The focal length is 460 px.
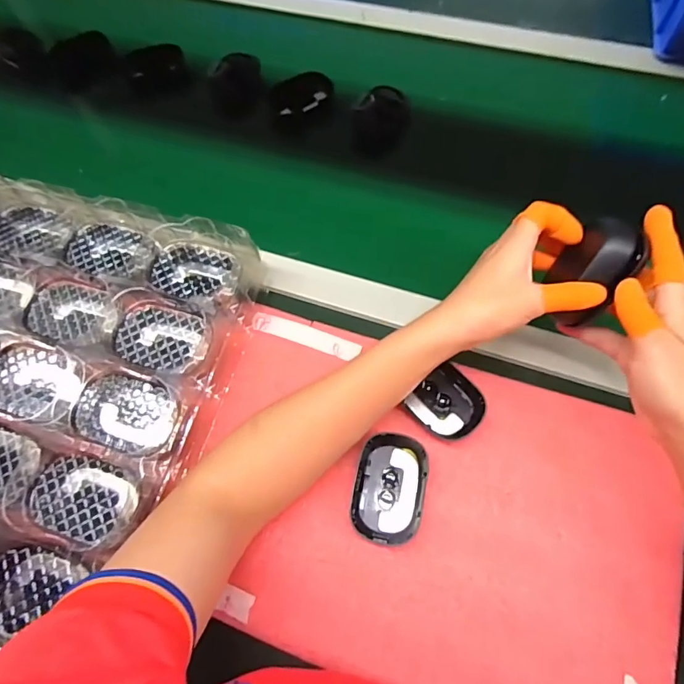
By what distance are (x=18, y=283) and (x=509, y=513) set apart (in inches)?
19.75

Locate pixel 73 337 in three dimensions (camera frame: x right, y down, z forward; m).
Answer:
(-0.249, -0.004, 0.429)

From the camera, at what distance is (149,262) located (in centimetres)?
45.7

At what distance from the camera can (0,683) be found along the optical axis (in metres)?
0.19

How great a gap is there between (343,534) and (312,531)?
0.03 m

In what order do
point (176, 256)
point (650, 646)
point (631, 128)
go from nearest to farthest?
point (650, 646) < point (176, 256) < point (631, 128)

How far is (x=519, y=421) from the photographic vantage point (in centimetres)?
41.1

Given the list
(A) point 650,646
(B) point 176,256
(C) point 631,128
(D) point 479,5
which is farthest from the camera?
(D) point 479,5

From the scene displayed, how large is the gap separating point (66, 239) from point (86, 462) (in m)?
0.24

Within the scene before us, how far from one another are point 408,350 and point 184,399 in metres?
0.19

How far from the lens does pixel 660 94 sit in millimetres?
574

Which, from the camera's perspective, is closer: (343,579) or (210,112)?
(343,579)

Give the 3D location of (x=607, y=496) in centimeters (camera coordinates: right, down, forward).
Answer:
(21.8, 12.7, 38.2)

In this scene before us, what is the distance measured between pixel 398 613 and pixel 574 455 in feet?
0.65

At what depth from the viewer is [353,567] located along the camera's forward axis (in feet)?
1.25

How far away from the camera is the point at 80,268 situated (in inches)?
17.92

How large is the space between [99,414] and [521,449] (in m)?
0.37

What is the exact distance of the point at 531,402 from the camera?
41.7 centimetres

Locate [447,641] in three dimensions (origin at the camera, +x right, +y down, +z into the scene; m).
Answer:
(0.081, 0.230, 0.356)

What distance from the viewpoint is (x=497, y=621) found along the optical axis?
36.0 cm

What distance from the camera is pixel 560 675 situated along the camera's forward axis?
34.4 centimetres

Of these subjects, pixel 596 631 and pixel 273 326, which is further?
pixel 273 326

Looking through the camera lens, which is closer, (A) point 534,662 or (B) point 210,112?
(A) point 534,662
